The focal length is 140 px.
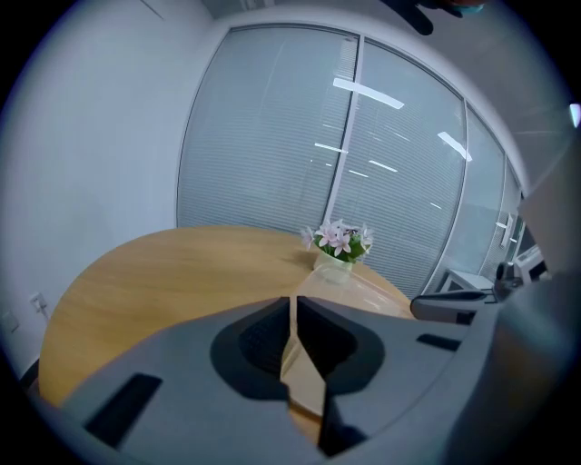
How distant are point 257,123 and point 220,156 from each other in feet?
0.960

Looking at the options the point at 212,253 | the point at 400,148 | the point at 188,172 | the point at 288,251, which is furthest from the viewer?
the point at 188,172

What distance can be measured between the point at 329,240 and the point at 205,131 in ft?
3.135

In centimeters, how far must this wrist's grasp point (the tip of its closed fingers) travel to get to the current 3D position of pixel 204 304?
22.3

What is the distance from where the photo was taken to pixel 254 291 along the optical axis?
0.291 meters

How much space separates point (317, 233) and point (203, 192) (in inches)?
30.71

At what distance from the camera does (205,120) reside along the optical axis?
0.628 metres

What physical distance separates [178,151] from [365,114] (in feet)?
3.901

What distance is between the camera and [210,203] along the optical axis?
78.6cm

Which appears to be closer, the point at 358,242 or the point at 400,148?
the point at 358,242

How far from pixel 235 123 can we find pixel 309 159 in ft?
1.604

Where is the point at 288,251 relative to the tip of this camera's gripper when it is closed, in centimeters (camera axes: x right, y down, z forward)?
(-2.4, 2.2, 43.8)

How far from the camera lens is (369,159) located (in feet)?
2.208

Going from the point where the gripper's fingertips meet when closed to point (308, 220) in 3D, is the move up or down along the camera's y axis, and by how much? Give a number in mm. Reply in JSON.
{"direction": "up", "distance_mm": 126}

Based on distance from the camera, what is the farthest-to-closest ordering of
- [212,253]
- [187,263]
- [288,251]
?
[288,251] > [212,253] > [187,263]

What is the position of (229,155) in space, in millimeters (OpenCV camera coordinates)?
(-369, -451, 700)

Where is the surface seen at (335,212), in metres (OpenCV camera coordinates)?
(0.253, -0.120, 0.777)

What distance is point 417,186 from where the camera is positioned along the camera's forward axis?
686 mm

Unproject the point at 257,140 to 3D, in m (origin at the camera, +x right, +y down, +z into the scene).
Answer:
(-0.196, -0.520, 0.673)

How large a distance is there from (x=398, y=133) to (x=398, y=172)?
0.244m

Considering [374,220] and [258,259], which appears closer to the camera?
[258,259]

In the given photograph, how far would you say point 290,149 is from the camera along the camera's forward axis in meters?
0.685

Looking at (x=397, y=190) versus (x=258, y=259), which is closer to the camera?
(x=258, y=259)

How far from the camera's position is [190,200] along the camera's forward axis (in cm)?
78.2

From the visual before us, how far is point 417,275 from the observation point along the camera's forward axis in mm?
865

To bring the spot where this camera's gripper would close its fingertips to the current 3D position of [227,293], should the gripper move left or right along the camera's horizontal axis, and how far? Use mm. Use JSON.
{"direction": "left", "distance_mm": 147}

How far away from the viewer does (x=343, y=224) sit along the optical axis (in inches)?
17.42
